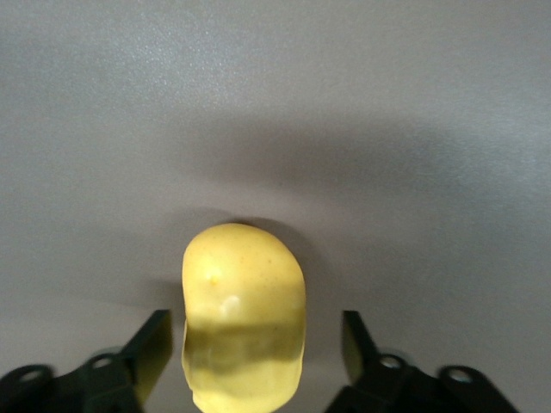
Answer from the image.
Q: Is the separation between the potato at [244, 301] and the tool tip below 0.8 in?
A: No.
